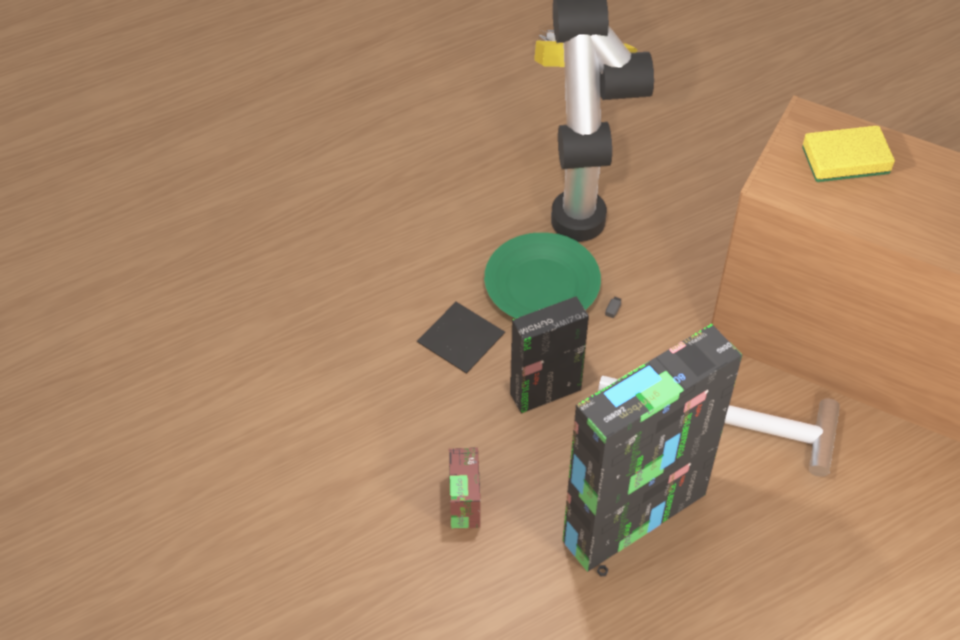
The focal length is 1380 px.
- Range to pixel [601, 209]?
- 6.8ft
- Work out how far the sponge located at [848, 154] is from the box located at [548, 354].
- 1.5ft
- Give an estimate of the distance between pixel [389, 295] and pixel [571, 517].
- 1.6ft
